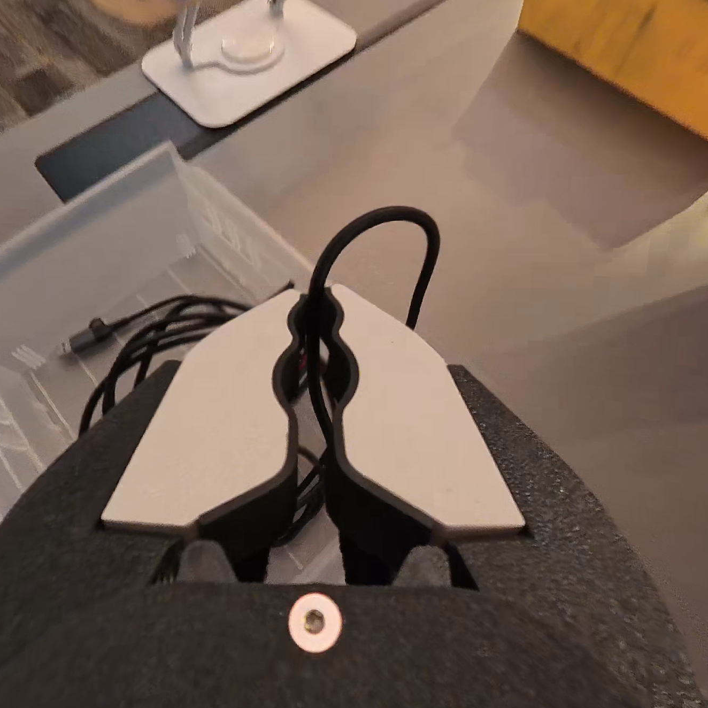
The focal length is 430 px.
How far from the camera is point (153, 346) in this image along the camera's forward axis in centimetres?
22.9

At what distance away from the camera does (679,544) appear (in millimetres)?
314

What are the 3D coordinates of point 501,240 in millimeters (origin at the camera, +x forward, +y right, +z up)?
(397, 131, 105)

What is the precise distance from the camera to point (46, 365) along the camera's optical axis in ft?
1.105

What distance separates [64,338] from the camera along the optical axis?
0.340 m

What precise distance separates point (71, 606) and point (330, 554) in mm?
223

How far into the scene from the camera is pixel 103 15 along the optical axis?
161.0 cm

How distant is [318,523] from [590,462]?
198mm

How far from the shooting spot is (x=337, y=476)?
7.6 cm

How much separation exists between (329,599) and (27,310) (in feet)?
1.140

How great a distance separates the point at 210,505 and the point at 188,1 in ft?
1.340

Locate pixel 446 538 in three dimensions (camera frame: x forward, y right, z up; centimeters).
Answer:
(6.6, 1.3, -2.6)

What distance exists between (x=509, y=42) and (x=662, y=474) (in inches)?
19.00

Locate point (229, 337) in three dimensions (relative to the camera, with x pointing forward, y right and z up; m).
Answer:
(0.100, -0.030, 0.004)

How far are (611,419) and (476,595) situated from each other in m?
0.335

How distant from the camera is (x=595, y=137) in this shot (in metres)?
0.444

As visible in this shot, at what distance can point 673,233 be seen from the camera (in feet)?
1.326

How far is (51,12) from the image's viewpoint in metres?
1.620
